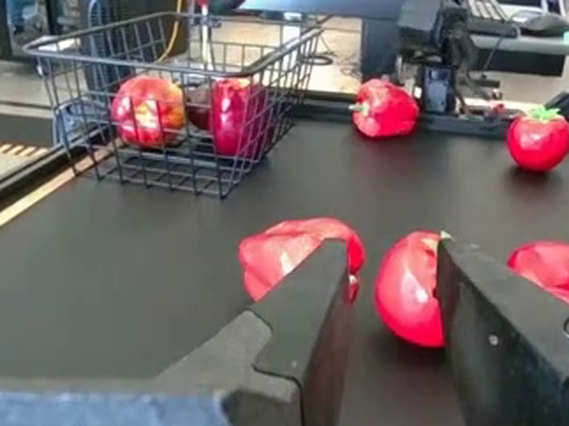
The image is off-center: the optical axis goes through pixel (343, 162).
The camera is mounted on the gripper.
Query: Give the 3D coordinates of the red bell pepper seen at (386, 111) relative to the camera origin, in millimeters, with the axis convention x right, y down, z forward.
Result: (53, -61, 690)
